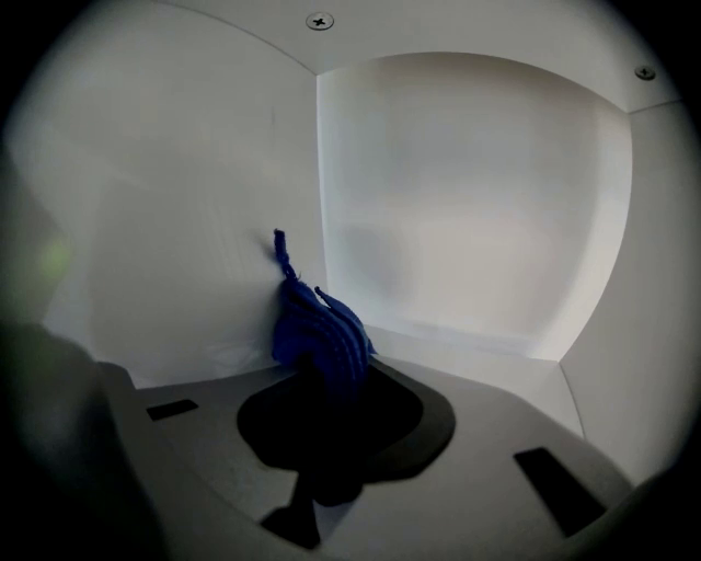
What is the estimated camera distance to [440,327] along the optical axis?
0.477ft

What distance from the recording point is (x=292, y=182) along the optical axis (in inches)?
4.37

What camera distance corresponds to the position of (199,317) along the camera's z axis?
0.217ft

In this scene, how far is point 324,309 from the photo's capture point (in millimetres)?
100

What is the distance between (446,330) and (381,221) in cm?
11.8

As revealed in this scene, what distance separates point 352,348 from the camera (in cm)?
8.7

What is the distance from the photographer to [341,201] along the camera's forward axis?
0.142 meters

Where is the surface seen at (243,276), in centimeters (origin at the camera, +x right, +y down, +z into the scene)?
(-7.5, 0.0, 10.3)

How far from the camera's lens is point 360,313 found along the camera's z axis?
0.179 m

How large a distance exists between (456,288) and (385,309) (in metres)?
0.071

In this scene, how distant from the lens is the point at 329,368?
0.084 meters

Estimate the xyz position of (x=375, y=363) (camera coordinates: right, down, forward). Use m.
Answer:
(0.013, 0.048, 0.085)

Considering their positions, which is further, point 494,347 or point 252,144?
point 494,347

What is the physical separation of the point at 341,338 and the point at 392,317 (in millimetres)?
90

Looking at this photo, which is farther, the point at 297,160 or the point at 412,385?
the point at 297,160

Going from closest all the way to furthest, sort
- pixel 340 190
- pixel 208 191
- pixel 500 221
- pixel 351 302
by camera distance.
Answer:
pixel 208 191 < pixel 500 221 < pixel 340 190 < pixel 351 302

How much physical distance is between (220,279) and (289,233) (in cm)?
5.9

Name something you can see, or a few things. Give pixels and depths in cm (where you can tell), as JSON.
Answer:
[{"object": "shelf", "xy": [482, 368]}, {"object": "blue cloth", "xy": [311, 323], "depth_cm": 9.4}]
